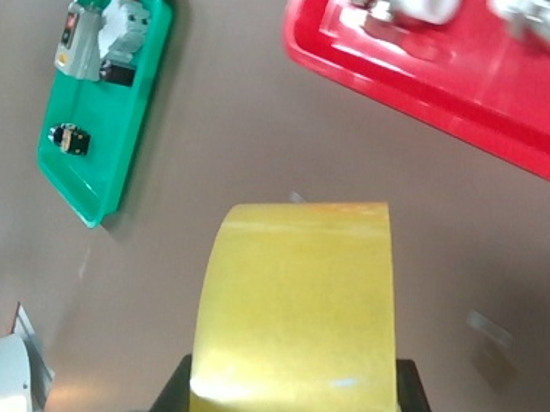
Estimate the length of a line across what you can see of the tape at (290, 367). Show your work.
Real size ≈ 4.7 cm
Endpoints: (193, 367), (393, 367)
Size in pixels = 393 - 193 = 200 px
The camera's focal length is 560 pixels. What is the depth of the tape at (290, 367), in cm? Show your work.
Depth = focal length * real size / size in pixels = 560 * 4.7 / 200 = 13.2 cm
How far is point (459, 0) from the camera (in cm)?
42.2
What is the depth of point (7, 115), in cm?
109.1
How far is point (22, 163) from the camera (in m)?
1.016
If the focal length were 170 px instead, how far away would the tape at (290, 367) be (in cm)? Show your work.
Depth = focal length * real size / size in pixels = 170 * 4.7 / 200 = 4.0 cm
